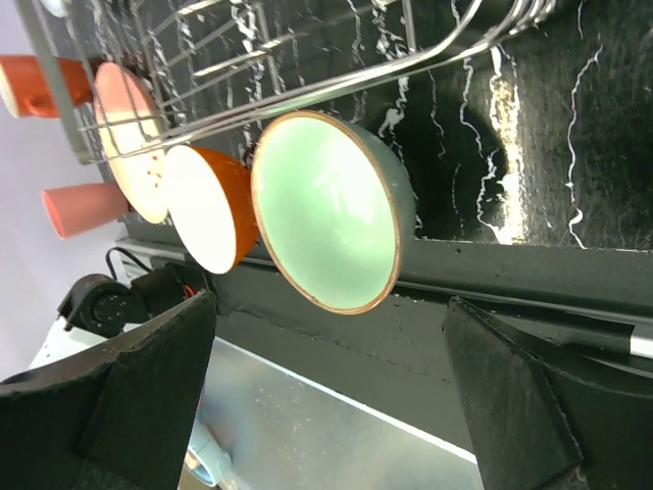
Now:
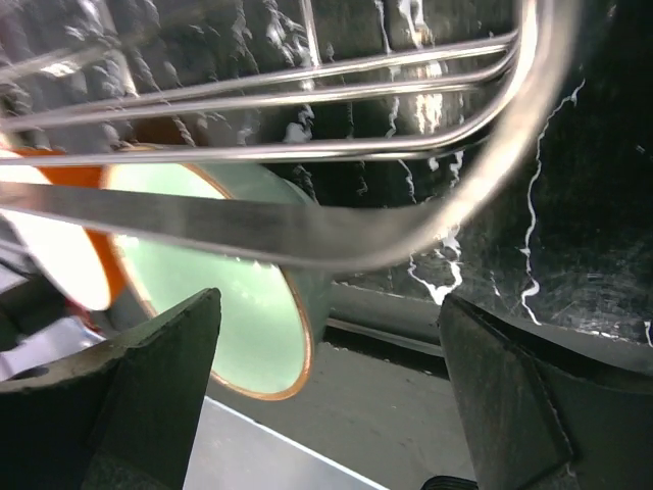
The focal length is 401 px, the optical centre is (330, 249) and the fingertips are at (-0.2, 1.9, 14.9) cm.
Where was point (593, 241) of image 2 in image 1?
[620, 167]
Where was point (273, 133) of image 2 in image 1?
[375, 119]
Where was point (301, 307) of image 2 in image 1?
[397, 217]
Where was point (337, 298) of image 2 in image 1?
[417, 259]
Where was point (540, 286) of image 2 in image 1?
[583, 213]
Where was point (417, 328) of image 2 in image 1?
[483, 280]
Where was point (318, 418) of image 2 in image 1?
[396, 376]
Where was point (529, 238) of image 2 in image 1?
[571, 173]
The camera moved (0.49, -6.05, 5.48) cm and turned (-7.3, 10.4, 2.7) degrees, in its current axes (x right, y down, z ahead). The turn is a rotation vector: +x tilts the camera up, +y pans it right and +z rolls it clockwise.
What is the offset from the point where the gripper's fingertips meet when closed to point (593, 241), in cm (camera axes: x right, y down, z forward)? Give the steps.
Match in image 1: (620, 167)
Lens distortion: small
With the camera's turn undone = (620, 167) rotated by (7.3, -10.4, -2.7) degrees = (524, 112)
Disparity in y = 112 - 241 = -129 px
Pixels from centre = 112 - 249 = -137 px
Depth = (focal length * move down - pixels from centre * move ahead) / disparity = (401 * (-6.05) - (-137) * 5.48) / (-129) = (-2426.05 - (-750.76)) / (-129) = -1675.29 / (-129) = 13.0 cm
Right of the camera = (x - centre x) * depth / focal length = (593 - 330) * 13.0 / 401 = 8.5 cm
Down from the camera = (y - centre y) * depth / focal length = (241 - 249) * 13.0 / 401 = -0.3 cm
From the fingertips = (right, down, depth) - fingertips = (8.5, -0.3, 13.0) - (-0.2, 1.9, 14.9) = (8.7, -2.2, -1.9) cm
Between the fingers? no
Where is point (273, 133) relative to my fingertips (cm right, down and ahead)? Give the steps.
Match in image 1: (375, 119)
Lens distortion: small
With the camera's turn undone = (375, 119) rotated by (7.3, -10.4, -2.7) degrees = (295, 60)
Disparity in y = 60 - 133 = -73 px
Pixels from centre = 60 - 249 = -189 px
Depth = (focal length * move down - pixels from centre * move ahead) / disparity = (401 * (-6.05) - (-189) * 5.48) / (-73) = (-2426.05 - (-1035.72)) / (-73) = -1390.33 / (-73) = 19.0 cm
Right of the camera = (x - centre x) * depth / focal length = (273 - 330) * 19.0 / 401 = -2.7 cm
Down from the camera = (y - centre y) * depth / focal length = (133 - 249) * 19.0 / 401 = -5.5 cm
From the fingertips = (right, down, depth) - fingertips = (-2.7, -5.5, 19.0) - (-0.2, 1.9, 14.9) = (-2.5, -7.4, 4.1) cm
Between the fingers? no
